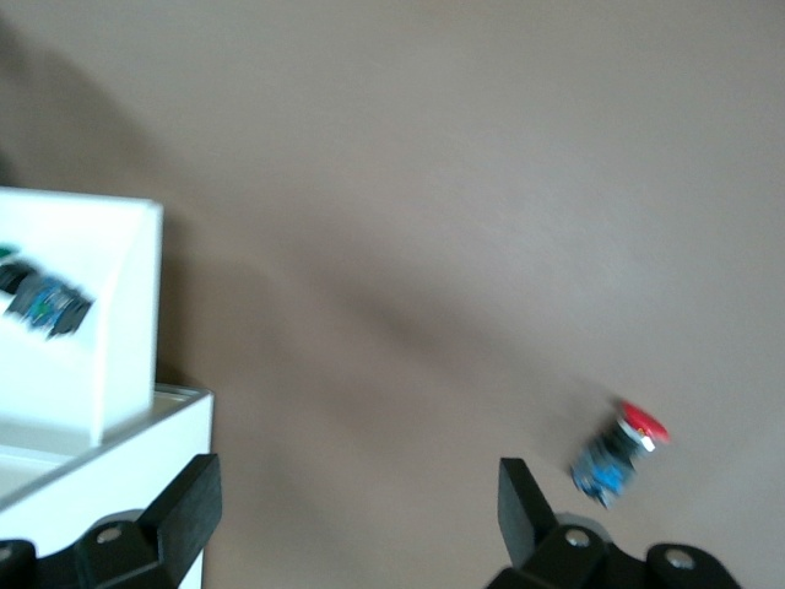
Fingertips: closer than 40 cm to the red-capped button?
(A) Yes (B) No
A
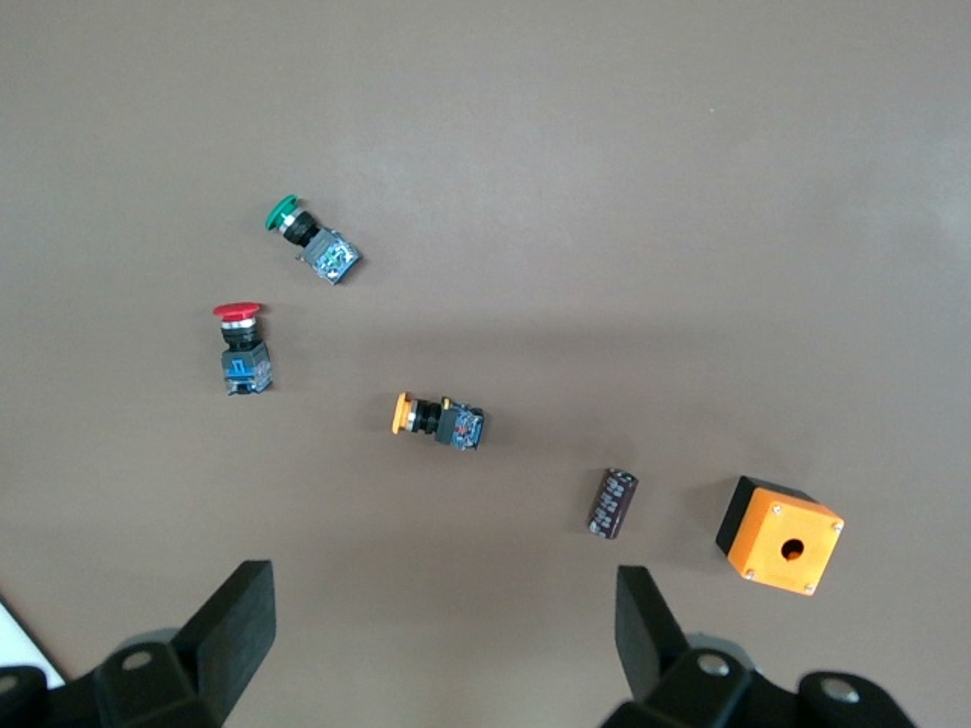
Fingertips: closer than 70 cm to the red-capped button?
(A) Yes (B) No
A
